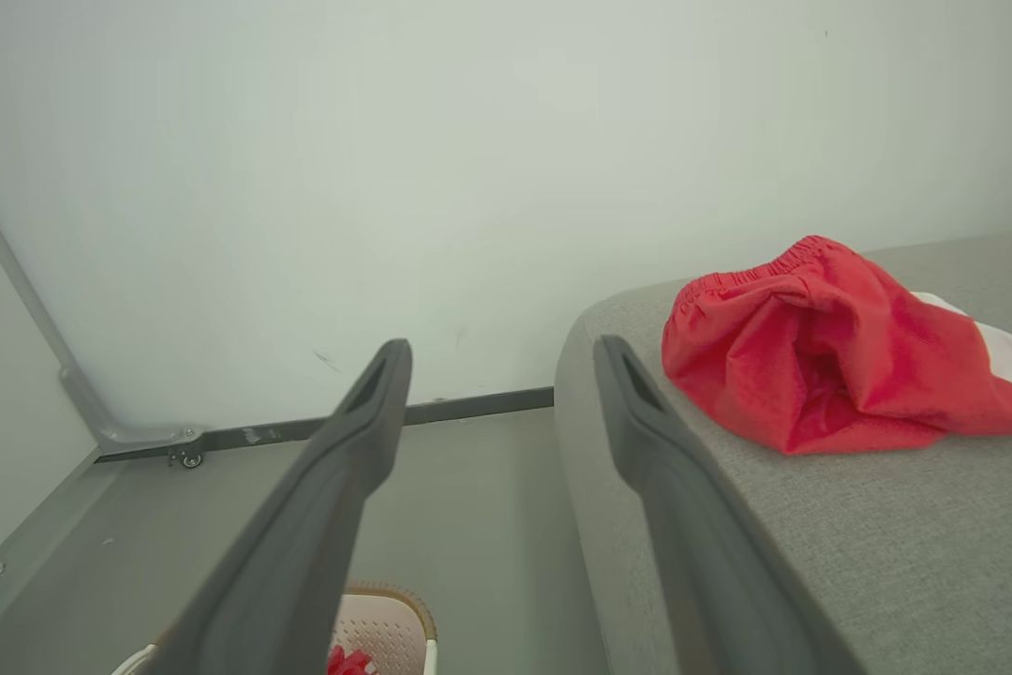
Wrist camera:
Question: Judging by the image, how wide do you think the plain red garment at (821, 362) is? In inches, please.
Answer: 4.9

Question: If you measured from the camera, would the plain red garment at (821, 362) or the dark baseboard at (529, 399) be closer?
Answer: plain red garment

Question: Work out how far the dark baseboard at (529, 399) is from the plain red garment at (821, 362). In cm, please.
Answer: 70.4

